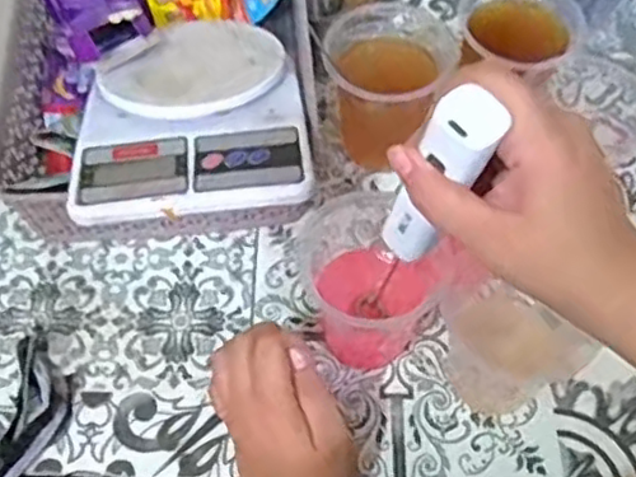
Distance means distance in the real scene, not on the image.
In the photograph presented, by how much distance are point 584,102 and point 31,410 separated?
0.481 meters

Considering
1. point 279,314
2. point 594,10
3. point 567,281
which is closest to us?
point 567,281

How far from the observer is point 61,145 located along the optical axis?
21.30 inches

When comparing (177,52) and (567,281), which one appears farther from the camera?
(177,52)

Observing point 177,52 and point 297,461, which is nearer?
point 297,461

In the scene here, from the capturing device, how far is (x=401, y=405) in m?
0.518

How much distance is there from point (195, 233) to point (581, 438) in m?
0.301

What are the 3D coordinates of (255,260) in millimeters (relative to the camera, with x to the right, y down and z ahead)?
(-46, 16, 577)

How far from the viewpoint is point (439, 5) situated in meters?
0.710

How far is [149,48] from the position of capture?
581mm

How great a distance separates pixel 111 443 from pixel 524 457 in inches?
10.35

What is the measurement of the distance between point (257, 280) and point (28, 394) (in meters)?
0.170

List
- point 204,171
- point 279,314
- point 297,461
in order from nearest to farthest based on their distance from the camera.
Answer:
point 297,461
point 204,171
point 279,314

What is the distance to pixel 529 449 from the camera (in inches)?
19.83

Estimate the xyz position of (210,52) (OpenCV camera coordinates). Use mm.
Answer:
(-79, -136, 571)

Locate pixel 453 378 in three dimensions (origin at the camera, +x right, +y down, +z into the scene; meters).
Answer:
(0.090, 0.093, 0.527)

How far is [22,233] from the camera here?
0.592m

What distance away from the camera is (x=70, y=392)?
1.724ft

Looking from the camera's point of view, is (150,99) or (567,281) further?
(150,99)

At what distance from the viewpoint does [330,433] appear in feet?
1.479

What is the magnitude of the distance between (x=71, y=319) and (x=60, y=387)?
50 millimetres

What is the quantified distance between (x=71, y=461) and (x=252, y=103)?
0.262m

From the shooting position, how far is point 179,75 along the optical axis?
558 mm
